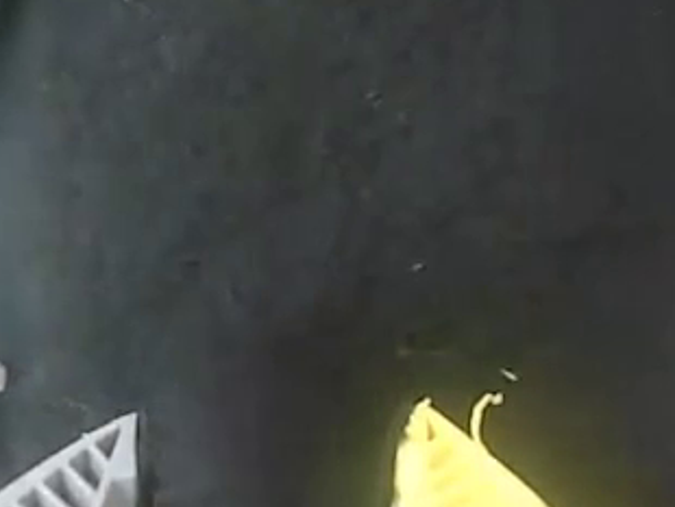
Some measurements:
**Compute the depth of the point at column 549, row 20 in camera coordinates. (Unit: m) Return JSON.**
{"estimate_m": 0.145}

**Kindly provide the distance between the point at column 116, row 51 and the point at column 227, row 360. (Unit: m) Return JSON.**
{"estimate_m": 0.049}

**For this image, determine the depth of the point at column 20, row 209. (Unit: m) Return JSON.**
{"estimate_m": 0.146}

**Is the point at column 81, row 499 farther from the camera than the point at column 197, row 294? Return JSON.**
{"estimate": false}

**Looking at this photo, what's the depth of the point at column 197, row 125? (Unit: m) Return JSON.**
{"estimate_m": 0.146}

